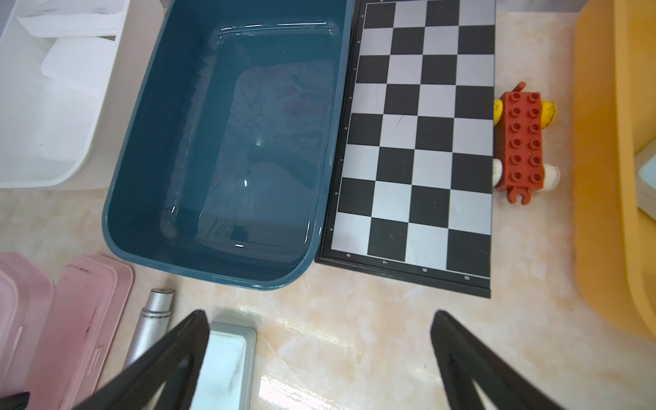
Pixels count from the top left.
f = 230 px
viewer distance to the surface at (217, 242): 29.3 centimetres
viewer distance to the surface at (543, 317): 21.7 centimetres
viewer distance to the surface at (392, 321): 24.1 centimetres
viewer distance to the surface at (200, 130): 33.3 centimetres
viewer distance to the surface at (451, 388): 8.3 centimetres
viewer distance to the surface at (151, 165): 28.5 centimetres
